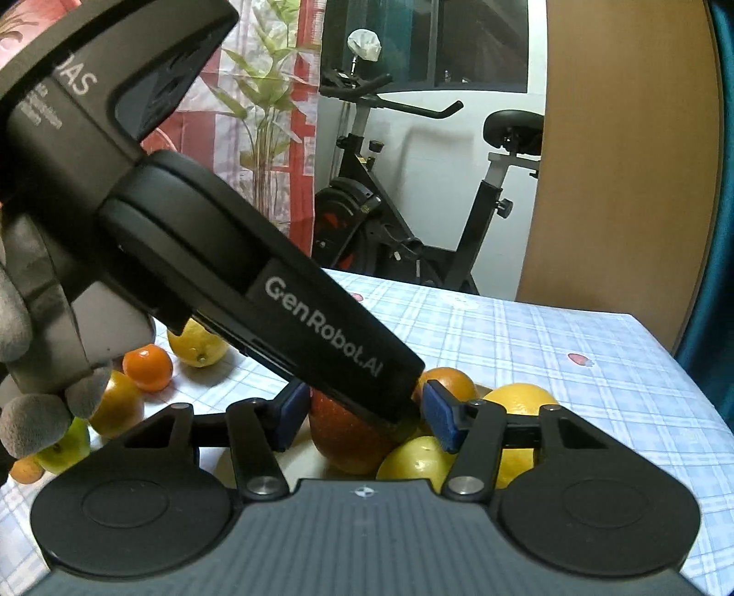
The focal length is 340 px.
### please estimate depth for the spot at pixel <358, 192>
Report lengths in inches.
47.6 inches

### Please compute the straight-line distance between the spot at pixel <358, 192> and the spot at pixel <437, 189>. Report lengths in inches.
13.5 inches

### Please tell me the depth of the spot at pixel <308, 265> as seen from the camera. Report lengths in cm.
6.5 centimetres

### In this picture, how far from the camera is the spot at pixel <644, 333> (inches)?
14.5 inches

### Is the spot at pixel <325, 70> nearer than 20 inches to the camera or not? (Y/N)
N

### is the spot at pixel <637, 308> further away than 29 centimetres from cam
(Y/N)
Y

